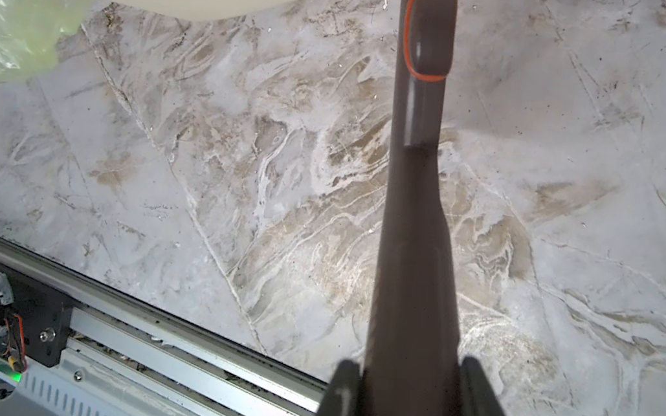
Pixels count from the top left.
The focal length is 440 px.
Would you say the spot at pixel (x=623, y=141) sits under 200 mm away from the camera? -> No.
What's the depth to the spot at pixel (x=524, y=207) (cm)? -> The camera is 31.0 cm from the spot at pixel (x=524, y=207).
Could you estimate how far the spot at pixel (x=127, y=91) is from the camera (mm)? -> Depth: 461 mm.
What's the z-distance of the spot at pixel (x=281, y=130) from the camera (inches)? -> Estimated at 15.4 in.
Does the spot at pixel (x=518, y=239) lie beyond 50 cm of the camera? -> No.
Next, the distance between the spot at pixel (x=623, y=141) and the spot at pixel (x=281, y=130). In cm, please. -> Around 27.4 cm.
